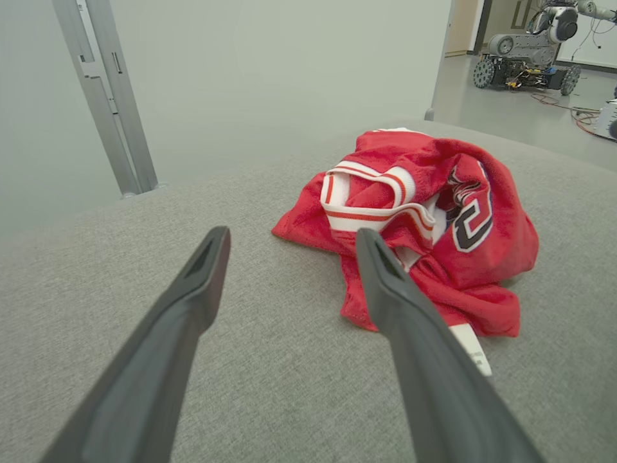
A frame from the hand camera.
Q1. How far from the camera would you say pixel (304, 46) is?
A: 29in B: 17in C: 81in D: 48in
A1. A

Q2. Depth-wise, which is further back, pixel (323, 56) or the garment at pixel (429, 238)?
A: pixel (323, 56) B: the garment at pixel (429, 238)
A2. A

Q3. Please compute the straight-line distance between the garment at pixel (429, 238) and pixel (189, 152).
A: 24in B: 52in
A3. A

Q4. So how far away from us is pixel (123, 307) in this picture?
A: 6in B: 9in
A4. B

